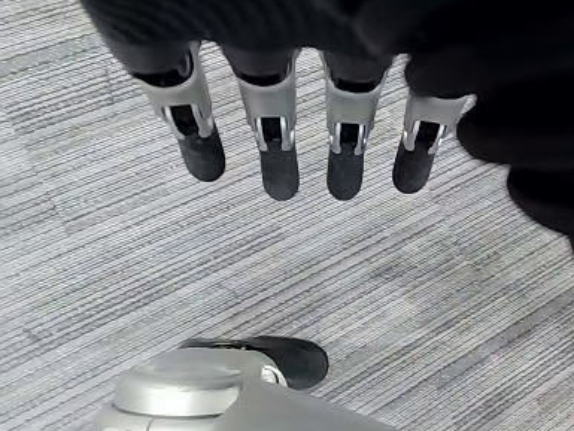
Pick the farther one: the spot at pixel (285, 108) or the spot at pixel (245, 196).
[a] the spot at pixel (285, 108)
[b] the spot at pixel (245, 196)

b

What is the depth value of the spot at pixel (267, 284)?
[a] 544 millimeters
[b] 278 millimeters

a

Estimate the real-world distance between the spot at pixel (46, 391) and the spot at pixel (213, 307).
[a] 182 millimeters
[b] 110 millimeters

a

